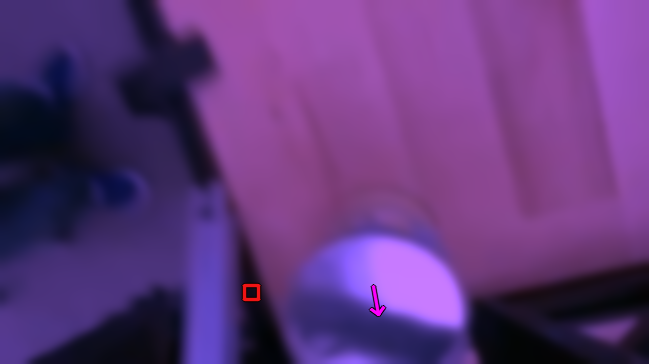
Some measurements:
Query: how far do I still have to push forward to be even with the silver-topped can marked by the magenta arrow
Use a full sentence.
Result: The forward distance from the fingertips along the approach axis to the silver-topped can marked by the magenta arrow is 4.2 cm.
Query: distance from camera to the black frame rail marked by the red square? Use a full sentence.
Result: In camera coordinates, the black frame rail marked by the red square has a depth of 27.7 cm.
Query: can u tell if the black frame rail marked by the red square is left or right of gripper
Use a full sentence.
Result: Compared with the jaws, the black frame rail marked by the red square is off to the left.
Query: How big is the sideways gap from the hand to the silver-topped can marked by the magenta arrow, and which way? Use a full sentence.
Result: Seen from the wrist camera, the silver-topped can marked by the magenta arrow is offset from the fingertips by 2.3 cm right.
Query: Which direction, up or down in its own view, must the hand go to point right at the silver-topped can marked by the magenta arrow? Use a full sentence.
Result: In the wrist camera frame, the gripper points at the silver-topped can marked by the magenta arrow by going down.
